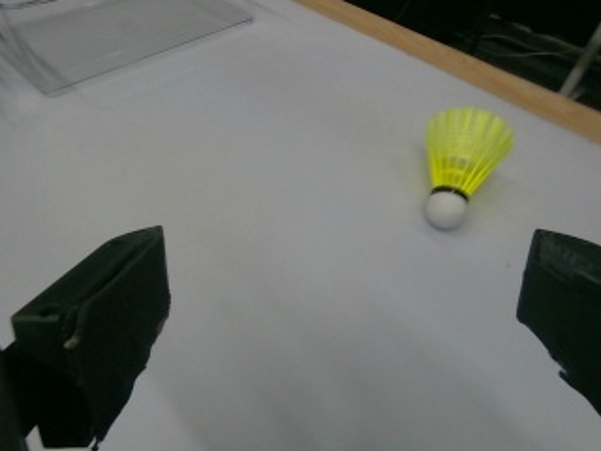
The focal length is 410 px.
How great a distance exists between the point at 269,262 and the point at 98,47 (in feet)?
1.062

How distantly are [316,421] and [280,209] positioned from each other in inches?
5.61

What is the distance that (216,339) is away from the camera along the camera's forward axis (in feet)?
0.743

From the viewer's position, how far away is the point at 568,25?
1611 mm

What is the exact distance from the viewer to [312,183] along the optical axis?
1.019 ft

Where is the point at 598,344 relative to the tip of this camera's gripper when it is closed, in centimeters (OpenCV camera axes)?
(4.2, 1.4, -4.3)

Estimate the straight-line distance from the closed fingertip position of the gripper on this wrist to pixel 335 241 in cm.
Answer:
16.3

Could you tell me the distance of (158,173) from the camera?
1.009 feet

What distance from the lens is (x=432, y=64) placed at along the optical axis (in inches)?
18.43

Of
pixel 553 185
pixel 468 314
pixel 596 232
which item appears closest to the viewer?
pixel 468 314

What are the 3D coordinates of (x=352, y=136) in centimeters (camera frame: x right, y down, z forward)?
(4.4, -7.7, 35.0)

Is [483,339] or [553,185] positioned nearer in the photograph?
[483,339]

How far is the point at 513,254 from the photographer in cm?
27.5

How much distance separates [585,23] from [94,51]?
1.849 m

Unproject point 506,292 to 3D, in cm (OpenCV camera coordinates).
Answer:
(12.9, 4.2, 25.5)

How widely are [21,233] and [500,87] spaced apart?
466 millimetres

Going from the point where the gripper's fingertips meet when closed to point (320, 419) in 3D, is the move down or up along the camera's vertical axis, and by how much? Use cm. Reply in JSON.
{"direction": "down", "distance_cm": 9.0}

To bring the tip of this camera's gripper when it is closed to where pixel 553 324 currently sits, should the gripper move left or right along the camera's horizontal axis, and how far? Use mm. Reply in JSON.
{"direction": "right", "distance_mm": 40}

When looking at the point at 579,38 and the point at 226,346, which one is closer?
the point at 226,346

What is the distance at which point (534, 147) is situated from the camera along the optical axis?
1.152 feet

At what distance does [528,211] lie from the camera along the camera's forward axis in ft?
0.989

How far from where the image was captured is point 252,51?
43.3 cm

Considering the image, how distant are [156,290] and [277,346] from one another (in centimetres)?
15.3

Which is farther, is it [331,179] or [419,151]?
[419,151]

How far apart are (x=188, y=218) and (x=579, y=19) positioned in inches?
75.48

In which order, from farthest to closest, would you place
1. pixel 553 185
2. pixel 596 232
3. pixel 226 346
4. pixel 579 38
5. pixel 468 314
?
pixel 579 38
pixel 553 185
pixel 596 232
pixel 468 314
pixel 226 346

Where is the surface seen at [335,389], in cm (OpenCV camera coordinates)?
(1.8, 8.5, 21.1)
